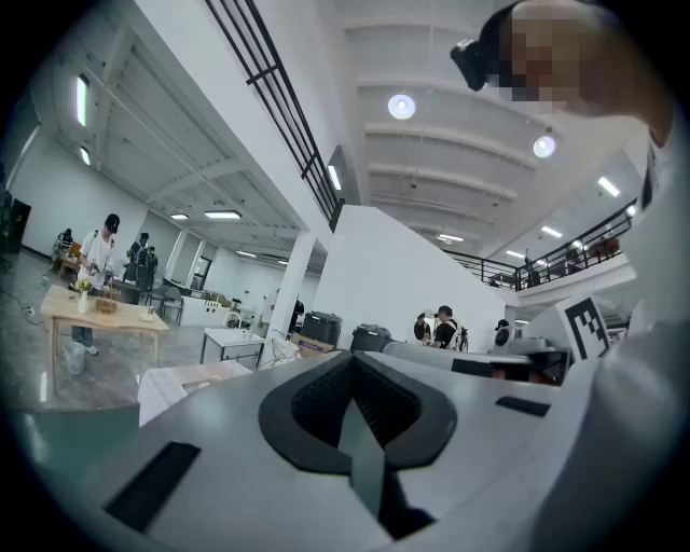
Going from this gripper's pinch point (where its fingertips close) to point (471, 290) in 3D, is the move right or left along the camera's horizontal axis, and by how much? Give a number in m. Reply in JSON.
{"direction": "right", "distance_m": 2.499}

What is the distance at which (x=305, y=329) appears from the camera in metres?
2.348

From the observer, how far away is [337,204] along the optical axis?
12.481 feet

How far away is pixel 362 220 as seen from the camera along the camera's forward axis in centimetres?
353.8

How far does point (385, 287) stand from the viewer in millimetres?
3058

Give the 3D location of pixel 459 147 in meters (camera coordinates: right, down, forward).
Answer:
(3.127, -3.545, 3.300)

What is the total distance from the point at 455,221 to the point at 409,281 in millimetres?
5335

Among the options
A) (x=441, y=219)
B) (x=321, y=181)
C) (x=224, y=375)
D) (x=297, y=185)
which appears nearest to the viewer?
(x=224, y=375)

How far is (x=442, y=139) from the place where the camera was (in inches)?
129.19

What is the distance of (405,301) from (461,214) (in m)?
5.282

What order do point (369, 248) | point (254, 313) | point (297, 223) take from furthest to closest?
point (254, 313) → point (369, 248) → point (297, 223)

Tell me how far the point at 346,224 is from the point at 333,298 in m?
1.652

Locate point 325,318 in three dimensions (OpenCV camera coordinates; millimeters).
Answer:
(-328, 656, 2350)

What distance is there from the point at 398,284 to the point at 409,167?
4159 mm

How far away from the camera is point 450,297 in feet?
9.353

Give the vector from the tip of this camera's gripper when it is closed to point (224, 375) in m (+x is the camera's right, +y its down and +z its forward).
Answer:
(-0.716, 0.535, 0.612)

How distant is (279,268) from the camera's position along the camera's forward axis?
227.41 inches

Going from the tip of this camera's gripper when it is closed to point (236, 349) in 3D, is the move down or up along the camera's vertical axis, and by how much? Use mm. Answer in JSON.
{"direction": "down", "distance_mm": 849}

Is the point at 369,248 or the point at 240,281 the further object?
the point at 240,281

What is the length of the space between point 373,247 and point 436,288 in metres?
1.492

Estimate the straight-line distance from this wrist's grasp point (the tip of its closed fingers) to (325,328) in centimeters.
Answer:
235.4

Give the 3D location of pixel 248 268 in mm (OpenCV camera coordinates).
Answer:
(-3891, -212, 5860)

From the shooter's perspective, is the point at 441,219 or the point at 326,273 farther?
the point at 441,219

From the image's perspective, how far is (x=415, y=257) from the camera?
3136 millimetres

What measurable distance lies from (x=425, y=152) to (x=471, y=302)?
4315mm

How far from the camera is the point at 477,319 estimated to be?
268.5cm
